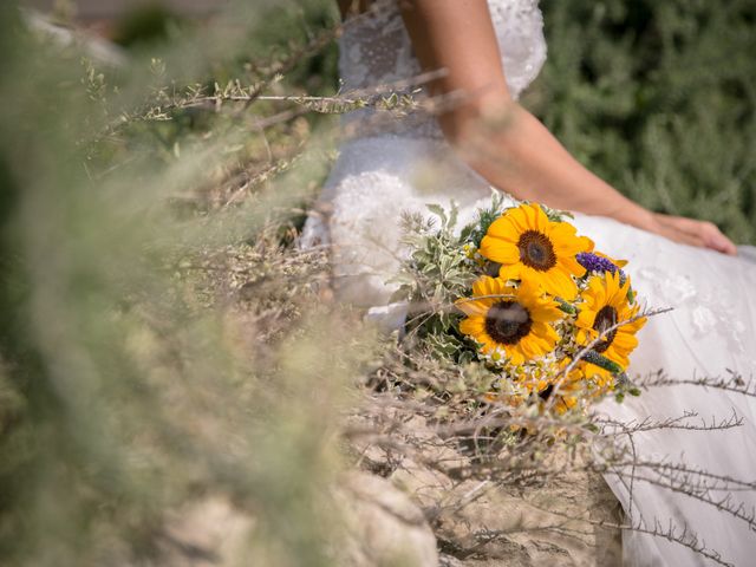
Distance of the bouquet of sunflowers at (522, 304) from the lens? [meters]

The camera is 1.124 m from the bouquet of sunflowers at (522, 304).

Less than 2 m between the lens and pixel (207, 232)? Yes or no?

Yes.

